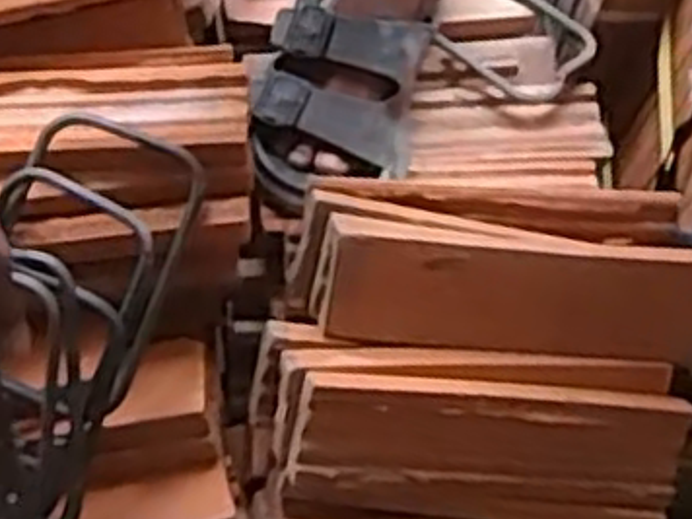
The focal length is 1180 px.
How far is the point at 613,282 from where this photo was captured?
0.71 metres

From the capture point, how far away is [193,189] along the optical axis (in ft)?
2.17

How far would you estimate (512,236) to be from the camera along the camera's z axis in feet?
2.33

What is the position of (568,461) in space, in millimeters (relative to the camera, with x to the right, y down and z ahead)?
(130, 119, 718)

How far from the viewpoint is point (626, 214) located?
0.76 metres

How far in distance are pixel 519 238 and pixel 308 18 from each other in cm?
22.0

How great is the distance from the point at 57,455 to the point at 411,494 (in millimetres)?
206

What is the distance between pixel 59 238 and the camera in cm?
66.4

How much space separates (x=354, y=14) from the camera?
78.9 centimetres

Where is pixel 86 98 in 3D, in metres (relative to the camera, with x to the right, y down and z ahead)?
(-0.157, -0.098, 0.698)

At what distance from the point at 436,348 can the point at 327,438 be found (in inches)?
3.14

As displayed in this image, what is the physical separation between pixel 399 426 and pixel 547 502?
0.380 feet

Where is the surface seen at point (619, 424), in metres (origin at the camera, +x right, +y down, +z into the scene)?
(0.159, 0.097, 0.719)

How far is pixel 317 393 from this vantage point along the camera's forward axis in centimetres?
65.6

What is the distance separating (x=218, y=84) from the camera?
0.70m

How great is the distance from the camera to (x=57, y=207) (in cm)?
66.5
